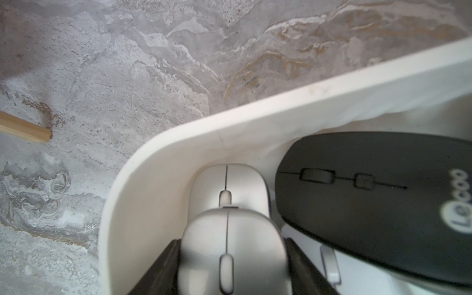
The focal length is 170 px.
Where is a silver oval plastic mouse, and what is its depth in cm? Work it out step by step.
Location: (233, 252)
Edges: (180, 251), (286, 251)
Size in the image = 286 - 180 = 106 px
Physical size: about 4.8 cm
Depth = focal length * physical size / size in the image = 170 * 4.8 / 106 = 7.7 cm
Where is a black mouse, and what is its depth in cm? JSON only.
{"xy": [374, 192], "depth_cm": 7.2}
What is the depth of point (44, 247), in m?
0.165
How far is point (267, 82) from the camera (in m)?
0.120
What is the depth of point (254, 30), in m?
0.123
